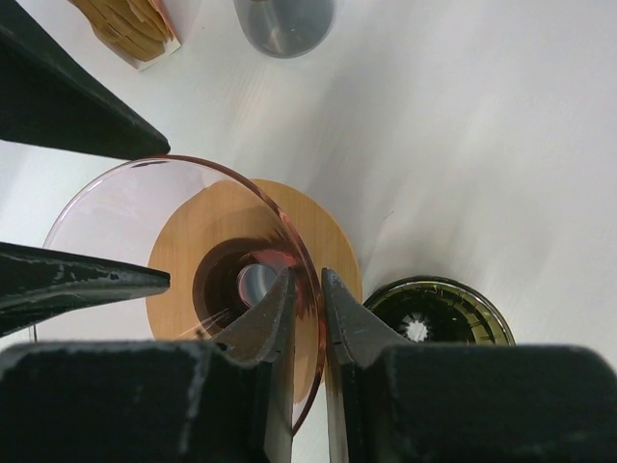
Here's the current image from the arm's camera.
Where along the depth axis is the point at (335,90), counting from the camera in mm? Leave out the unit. 342
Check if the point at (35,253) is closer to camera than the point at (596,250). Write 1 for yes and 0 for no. 1
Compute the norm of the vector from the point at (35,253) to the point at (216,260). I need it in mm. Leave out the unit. 125
